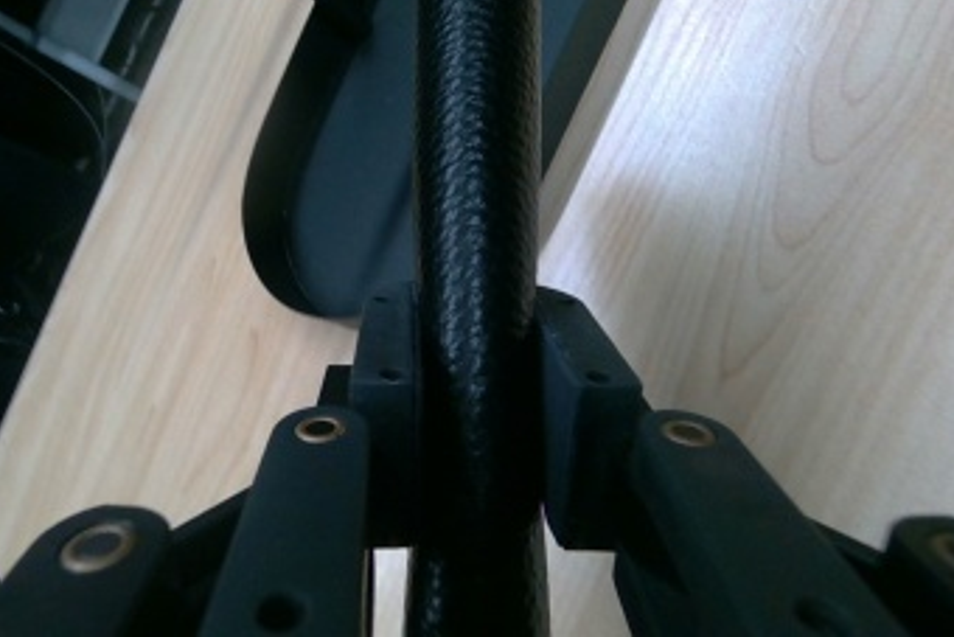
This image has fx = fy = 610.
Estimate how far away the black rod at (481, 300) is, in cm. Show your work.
Real span ≈ 1.7 cm
Opposite edges: (419, 300), (531, 300)
Span in the image = 531 - 419 = 112 px
Distance from the camera = focal length × real span / span in the image = 610 × 1.7 / 112 = 9.3 cm
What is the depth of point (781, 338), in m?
0.19
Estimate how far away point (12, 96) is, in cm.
147.6
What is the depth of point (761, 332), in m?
0.20
